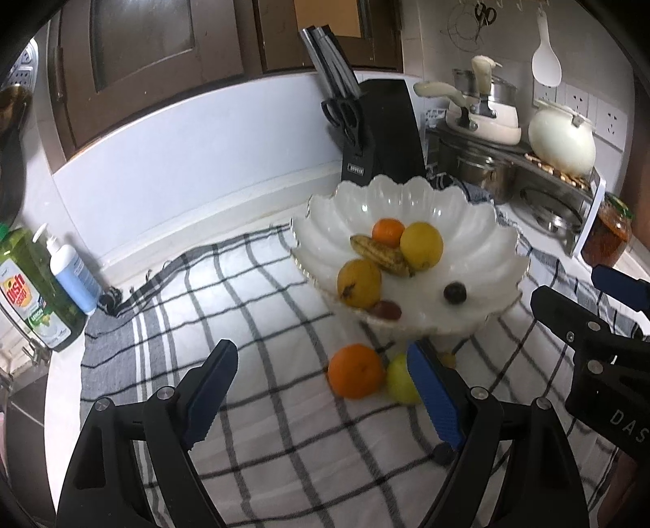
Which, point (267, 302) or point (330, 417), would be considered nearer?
point (330, 417)

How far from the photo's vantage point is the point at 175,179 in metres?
0.340

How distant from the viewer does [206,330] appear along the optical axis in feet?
0.894

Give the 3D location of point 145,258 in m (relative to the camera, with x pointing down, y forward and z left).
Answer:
(-0.031, 0.366, 0.317)

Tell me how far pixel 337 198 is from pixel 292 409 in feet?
0.926

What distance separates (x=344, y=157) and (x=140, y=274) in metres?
0.433

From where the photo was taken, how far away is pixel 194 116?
29.2cm

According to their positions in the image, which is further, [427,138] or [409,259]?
[427,138]

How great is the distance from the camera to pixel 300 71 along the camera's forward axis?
36.7 cm

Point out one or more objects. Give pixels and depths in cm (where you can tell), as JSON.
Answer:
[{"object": "green dish soap bottle", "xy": [37, 293]}, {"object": "black knife block", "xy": [382, 134], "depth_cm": 34.2}, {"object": "blue-and-white pump bottle", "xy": [73, 272]}, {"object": "checked cloth", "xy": [284, 406], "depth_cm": 20.3}]

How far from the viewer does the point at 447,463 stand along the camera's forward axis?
0.461ft

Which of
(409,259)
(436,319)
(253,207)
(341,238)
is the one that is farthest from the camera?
(253,207)

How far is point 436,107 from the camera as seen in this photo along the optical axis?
0.420 metres

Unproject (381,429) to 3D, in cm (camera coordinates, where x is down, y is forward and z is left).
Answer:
(13.0, 17.9, -5.0)

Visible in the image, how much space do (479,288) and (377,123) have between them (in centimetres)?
27.8

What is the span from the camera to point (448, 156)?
0.433m

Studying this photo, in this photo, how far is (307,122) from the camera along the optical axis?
392mm

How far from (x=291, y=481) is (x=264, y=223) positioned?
0.391 meters
